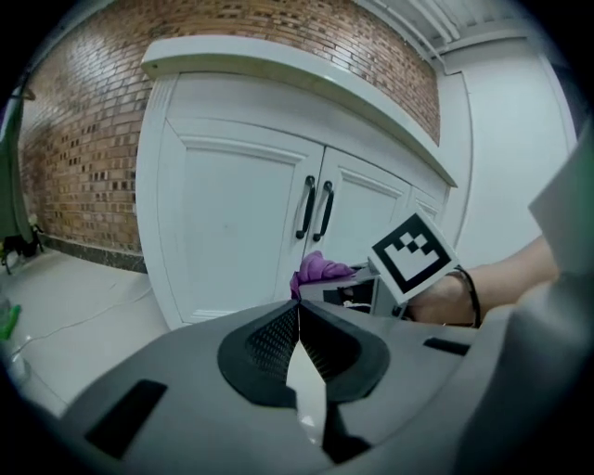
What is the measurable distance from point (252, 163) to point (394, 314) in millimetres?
276

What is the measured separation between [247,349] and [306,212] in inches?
8.55

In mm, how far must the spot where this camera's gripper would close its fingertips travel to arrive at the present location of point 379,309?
72

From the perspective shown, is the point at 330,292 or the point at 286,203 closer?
the point at 330,292

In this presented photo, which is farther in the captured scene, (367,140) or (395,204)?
(395,204)

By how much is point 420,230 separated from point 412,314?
0.09 meters

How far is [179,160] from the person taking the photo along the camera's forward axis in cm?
17.2

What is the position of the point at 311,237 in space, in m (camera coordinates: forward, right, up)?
(0.286, 0.028, -0.007)

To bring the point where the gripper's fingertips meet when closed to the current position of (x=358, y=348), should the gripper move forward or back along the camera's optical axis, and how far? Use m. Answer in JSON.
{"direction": "back", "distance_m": 0.059}

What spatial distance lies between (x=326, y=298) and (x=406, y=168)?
38.8 cm

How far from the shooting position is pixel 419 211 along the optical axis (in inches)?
3.76

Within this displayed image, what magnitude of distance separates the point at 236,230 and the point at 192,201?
0.09m

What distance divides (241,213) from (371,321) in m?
0.24

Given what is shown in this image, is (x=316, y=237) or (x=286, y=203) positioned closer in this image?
(x=286, y=203)

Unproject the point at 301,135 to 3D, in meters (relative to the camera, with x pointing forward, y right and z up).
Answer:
(0.215, 0.006, 0.171)

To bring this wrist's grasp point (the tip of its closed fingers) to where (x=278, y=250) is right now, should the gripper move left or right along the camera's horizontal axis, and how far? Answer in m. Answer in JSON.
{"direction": "left", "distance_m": 0.046}

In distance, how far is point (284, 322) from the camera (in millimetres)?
84

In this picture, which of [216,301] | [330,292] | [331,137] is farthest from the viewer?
[216,301]

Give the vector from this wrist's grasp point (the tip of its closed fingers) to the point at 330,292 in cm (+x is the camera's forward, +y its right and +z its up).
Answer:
(4.7, 3.1, -1.7)

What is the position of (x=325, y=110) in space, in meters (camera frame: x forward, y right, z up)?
(0.206, 0.050, 0.227)

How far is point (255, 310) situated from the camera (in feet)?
0.28

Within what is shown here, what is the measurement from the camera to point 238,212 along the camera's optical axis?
0.23 m

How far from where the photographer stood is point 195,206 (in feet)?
0.68

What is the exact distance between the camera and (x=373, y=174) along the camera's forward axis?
27.9 centimetres

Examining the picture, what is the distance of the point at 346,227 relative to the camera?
310 millimetres

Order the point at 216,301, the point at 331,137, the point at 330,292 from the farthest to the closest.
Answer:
the point at 216,301 → the point at 331,137 → the point at 330,292

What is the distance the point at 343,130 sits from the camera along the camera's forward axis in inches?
8.98
